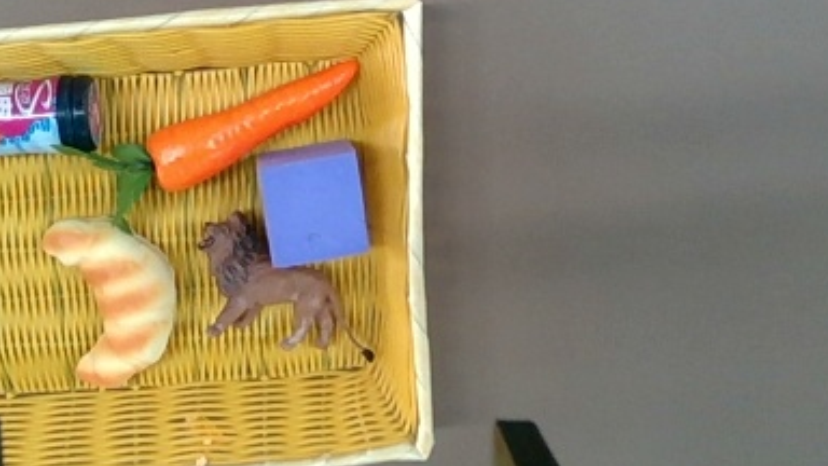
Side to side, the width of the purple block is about 60 mm.
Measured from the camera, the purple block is 495 mm away.
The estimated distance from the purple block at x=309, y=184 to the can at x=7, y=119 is 182 mm.
